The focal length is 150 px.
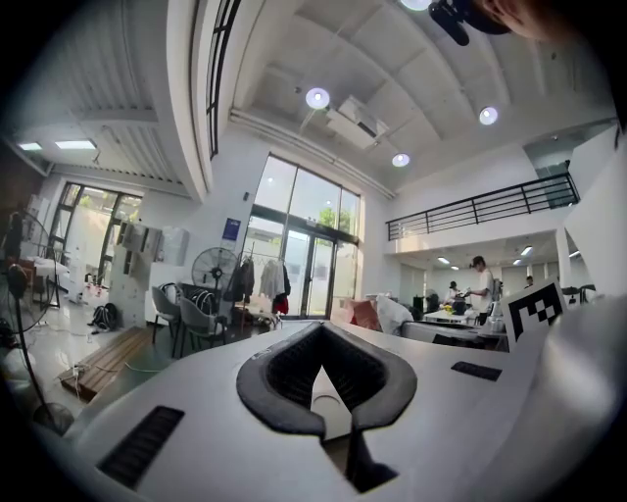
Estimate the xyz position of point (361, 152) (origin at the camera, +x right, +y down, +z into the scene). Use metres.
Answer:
(1.617, -3.740, 4.904)

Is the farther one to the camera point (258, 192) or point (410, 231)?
point (410, 231)

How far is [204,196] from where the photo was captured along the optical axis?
2.595 m

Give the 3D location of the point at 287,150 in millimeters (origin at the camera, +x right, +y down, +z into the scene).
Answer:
(-902, -2960, 3828)

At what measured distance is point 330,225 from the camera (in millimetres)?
4672

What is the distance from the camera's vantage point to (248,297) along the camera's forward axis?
2.660 meters

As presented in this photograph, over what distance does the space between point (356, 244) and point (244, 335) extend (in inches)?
169.23

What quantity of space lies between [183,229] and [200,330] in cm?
207.9

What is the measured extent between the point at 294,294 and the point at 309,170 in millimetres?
3862

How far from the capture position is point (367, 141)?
3.730 metres

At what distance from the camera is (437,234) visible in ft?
12.962

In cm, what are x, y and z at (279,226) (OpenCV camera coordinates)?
(-100.9, -63.3, 378.8)

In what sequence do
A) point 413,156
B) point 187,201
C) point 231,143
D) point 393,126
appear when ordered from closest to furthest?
point 187,201
point 231,143
point 393,126
point 413,156

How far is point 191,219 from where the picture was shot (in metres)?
2.505

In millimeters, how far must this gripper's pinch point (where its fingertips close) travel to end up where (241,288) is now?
3046

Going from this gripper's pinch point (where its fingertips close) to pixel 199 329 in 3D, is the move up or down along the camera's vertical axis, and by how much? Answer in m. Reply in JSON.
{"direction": "down", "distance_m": 0.753}

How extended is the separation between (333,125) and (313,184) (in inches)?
72.95

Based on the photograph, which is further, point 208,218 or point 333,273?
point 333,273

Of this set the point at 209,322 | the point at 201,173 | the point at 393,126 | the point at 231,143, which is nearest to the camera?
the point at 209,322

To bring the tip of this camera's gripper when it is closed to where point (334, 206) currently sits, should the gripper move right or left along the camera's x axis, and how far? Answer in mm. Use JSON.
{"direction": "right", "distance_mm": 541}

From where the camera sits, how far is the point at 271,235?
143.79 inches

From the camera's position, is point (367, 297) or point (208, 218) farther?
point (367, 297)

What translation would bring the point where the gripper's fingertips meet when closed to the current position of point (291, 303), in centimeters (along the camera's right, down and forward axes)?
(-71.5, 133.2, 365.2)

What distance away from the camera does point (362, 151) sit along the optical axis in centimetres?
485.6

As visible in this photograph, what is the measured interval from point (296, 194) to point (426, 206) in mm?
4492

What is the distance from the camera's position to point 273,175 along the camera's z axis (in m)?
3.821

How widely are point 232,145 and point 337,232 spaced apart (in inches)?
154.92
